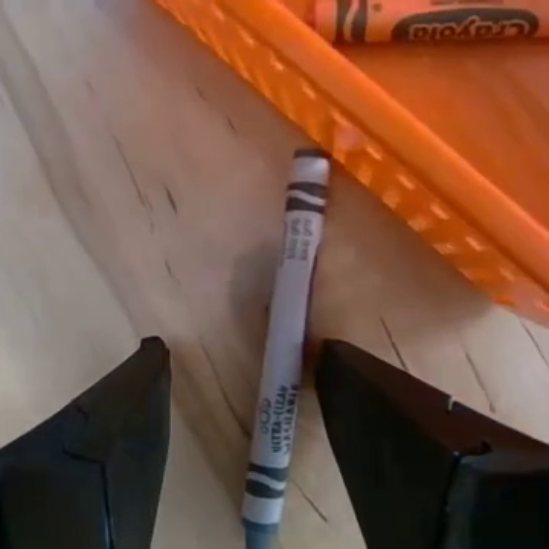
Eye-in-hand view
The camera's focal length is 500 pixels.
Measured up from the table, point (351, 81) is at 56 mm.
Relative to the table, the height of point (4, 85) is 0 mm.
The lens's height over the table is 111 mm.
